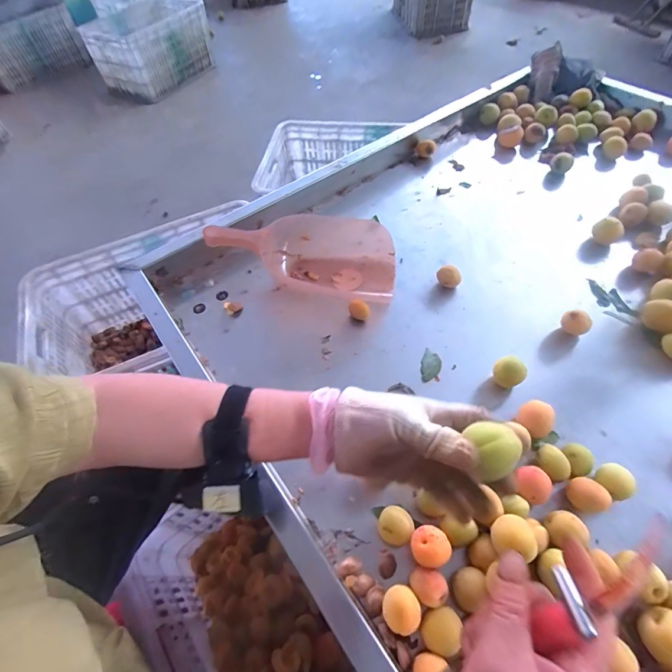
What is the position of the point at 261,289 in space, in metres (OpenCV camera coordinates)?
(-0.120, -0.076, 0.607)

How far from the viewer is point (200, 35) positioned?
1.912 meters

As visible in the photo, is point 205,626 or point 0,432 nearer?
point 0,432

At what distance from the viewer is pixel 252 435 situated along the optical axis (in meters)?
0.319

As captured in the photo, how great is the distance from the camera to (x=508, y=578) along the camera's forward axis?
23.8 cm

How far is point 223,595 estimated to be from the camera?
66.2 centimetres

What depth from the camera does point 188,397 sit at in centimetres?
32.7

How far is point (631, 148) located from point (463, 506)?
0.860 metres

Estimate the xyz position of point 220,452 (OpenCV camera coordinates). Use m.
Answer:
(-0.096, 0.096, 0.318)

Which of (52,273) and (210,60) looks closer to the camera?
(52,273)

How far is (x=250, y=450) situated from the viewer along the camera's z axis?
322mm

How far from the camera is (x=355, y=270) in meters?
0.616

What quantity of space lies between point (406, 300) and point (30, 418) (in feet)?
1.533

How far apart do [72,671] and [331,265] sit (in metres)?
0.527

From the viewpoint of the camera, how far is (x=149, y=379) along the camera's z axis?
32.7 cm

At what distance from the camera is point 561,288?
22.94 inches

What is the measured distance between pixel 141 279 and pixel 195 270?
3.55 inches

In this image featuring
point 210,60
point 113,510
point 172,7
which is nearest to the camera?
point 113,510

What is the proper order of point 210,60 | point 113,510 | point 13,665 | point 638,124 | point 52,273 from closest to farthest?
point 13,665 → point 113,510 → point 638,124 → point 52,273 → point 210,60

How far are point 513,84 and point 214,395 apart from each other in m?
0.940

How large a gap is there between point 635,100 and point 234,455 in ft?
3.428

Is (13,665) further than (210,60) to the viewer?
No

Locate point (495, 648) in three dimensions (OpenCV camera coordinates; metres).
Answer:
(0.090, 0.176, 0.221)
